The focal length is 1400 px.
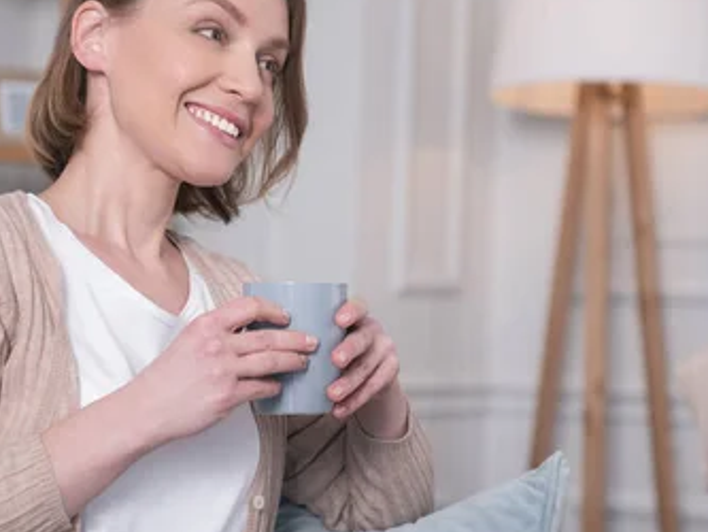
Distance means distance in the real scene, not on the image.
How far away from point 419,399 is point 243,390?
6.66 ft

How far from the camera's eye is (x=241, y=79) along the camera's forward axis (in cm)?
132

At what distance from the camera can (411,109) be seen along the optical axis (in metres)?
3.03

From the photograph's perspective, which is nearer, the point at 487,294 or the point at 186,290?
the point at 186,290

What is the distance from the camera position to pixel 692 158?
119 inches

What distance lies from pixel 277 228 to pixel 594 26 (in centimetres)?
83

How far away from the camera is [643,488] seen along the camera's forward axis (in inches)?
121

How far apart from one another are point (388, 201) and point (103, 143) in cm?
168

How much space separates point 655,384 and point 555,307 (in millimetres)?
253

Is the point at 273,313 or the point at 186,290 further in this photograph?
the point at 186,290

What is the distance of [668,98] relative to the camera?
2.89 m

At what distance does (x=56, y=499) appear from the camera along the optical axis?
1095 mm

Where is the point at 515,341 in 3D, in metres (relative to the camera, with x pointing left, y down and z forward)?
(-0.38, 0.18, 3.28)

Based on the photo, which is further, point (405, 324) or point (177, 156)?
point (405, 324)

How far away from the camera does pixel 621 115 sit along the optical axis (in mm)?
3049

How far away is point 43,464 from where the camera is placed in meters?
1.10

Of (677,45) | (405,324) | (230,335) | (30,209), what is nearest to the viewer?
(230,335)

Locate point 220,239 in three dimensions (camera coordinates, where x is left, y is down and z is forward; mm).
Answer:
(309, -61, 3214)

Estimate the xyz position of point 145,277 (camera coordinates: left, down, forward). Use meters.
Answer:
(0.21, 0.01, 1.39)

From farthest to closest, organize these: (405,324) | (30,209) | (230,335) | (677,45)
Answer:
(405,324)
(677,45)
(30,209)
(230,335)

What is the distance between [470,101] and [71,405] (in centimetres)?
210

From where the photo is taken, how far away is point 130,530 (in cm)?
124

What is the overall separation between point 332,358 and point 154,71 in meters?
0.37
